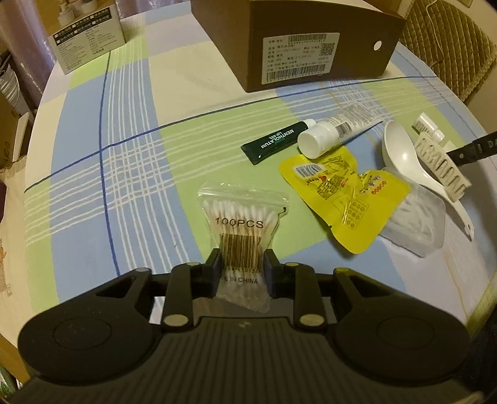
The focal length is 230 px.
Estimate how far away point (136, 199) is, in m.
0.19
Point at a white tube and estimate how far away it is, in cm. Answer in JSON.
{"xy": [329, 134], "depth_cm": 19.8}
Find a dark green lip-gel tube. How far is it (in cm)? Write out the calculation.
Pixel: (273, 140)
Endpoints: (272, 132), (281, 150)
Size in pixels = √((281 - 272)² + (150 - 132)²) = 20 px
Real size ≈ 1.9 cm
Depth = focal length · real size / size in pixels = 230 · 1.9 / 20 = 21.9 cm
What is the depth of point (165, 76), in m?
0.27
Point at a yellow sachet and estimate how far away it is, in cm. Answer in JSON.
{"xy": [341, 193], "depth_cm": 17.1}
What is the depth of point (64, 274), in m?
0.15
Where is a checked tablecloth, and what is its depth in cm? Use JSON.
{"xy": [130, 162], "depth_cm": 20.7}
